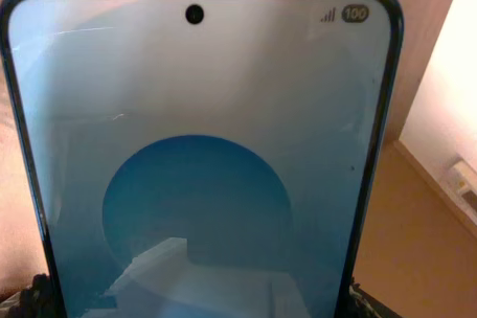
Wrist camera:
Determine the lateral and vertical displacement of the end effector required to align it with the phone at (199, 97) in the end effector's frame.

0.0 centimeters left, 5.7 centimeters up

